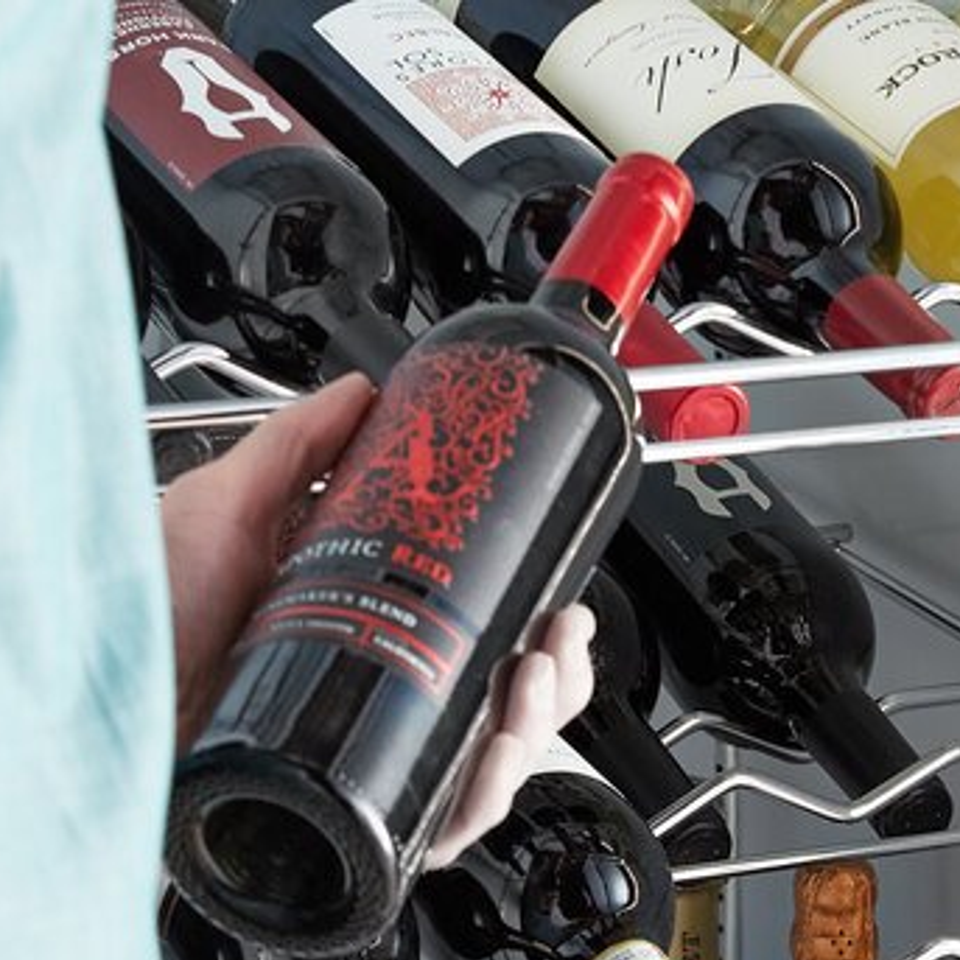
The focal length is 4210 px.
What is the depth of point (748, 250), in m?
1.393
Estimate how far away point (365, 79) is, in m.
1.342
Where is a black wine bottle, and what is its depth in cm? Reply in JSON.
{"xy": [418, 594], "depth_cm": 107.9}
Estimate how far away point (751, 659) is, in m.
1.595
